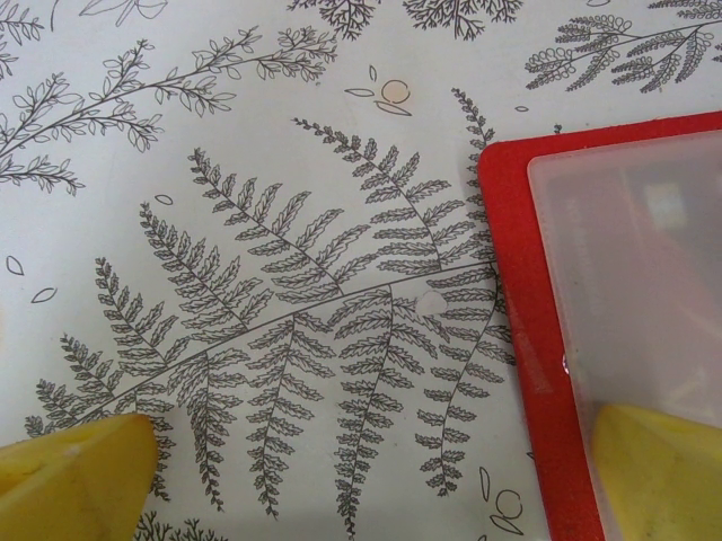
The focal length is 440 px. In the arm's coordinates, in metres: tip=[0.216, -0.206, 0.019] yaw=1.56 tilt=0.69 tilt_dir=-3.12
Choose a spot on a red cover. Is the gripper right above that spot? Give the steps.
Red cover: pixel (568, 495)
Spot straight below the gripper: (374, 428)
Error right in the image ≈ 0.041 m
Error up in the image ≈ -0.014 m
Image right, in the arm's axes = (cos(yaw), sin(yaw)) = (cos(1.56), sin(1.56)) = (0.011, 1.000)
Image up, in the arm's axes = (-sin(yaw), cos(yaw)) = (-1.000, 0.011)
Move = error right × image right + error up × image up = 0.041 × (0.011, 1.000) + (-0.014) × (-1.000, 0.011) = (0.014, 0.041) m
New position = tip + move = (0.216, -0.206) + (0.014, 0.041) = (0.230, -0.165) m
Length of the move = √(0.014² + 0.041²) = 0.043 m
Lined up (within 0.02 m)? 0.043 ≥ 0.02, so no
